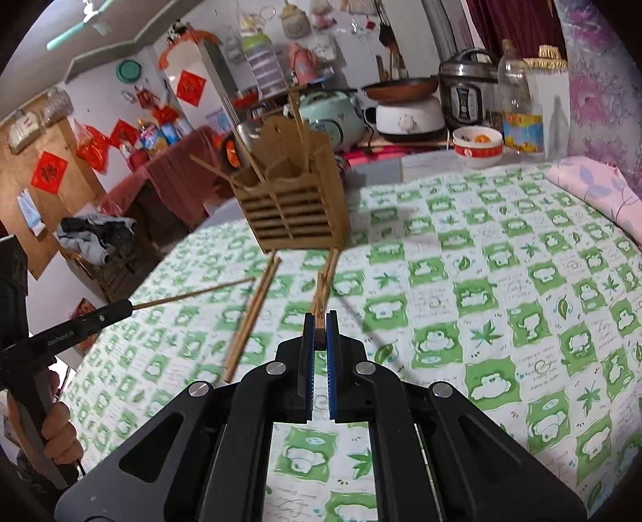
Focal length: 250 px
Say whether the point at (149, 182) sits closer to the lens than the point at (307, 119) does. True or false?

false

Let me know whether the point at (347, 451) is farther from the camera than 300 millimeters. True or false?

false

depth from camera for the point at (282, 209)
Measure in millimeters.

roughly 334 millimeters

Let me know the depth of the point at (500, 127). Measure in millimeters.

roughly 501 millimeters

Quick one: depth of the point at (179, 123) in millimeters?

roughly 1529 millimeters

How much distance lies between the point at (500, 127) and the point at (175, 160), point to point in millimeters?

roughly 1847 millimeters

